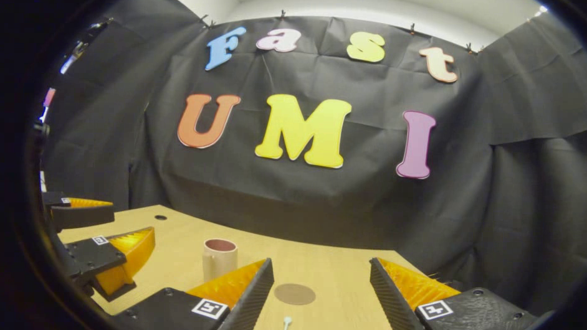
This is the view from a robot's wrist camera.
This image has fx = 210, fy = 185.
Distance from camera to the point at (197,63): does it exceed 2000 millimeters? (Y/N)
N

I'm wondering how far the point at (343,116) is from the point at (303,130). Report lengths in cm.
17.4

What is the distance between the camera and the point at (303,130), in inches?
31.0

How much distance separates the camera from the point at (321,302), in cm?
33.1

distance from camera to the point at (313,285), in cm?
40.3

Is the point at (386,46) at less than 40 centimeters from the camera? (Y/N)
N

